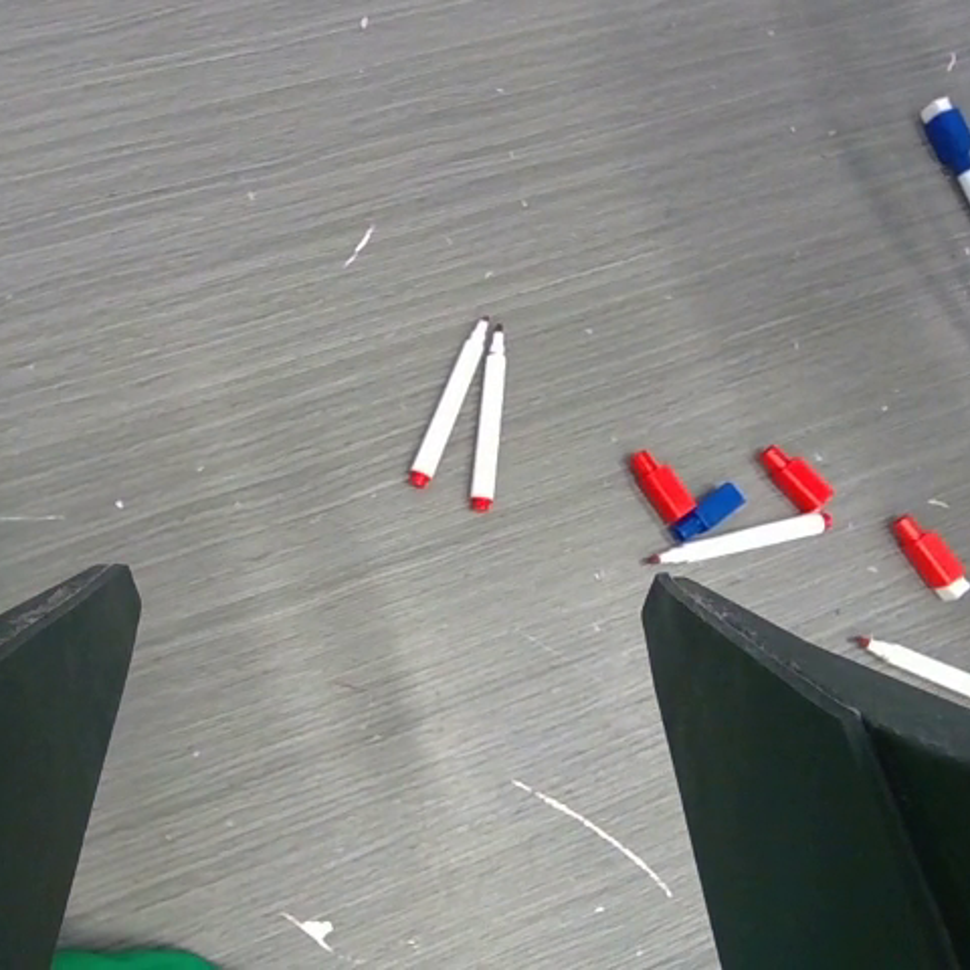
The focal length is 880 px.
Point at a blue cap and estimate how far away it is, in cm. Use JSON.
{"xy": [944, 122], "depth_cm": 44.0}
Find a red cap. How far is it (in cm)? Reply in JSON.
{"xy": [795, 475], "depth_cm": 38.8}
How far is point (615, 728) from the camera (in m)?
0.366
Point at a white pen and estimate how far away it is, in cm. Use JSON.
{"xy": [467, 358], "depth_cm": 39.2}
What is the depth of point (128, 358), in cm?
38.1
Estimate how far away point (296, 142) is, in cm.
41.3
